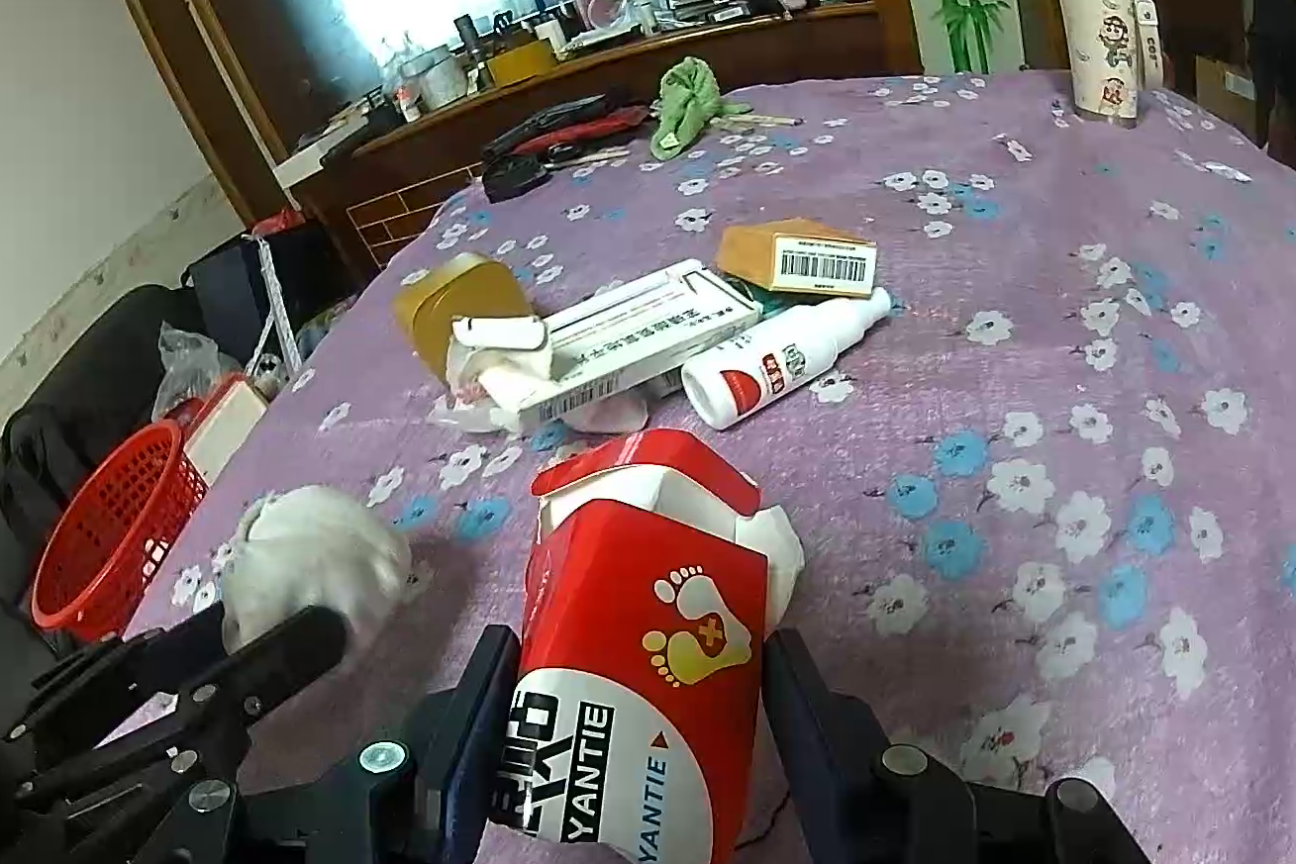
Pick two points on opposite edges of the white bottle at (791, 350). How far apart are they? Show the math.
Physical size ≈ 2.9 cm
Edges: (774, 317), (807, 382)
Apparent size = √((807 - 774)² + (382 - 317)²) = 73 px
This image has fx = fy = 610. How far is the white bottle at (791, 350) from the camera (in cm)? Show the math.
Distance from the camera = focal length · physical size / apparent size = 610 · 2.9 / 73 = 24.2 cm
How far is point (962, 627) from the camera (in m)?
0.156
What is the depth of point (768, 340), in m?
0.227
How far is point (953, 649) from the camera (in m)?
0.153
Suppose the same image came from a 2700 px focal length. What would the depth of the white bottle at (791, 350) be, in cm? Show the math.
Distance from the camera = focal length · physical size / apparent size = 2700 · 2.9 / 73 = 107.3 cm
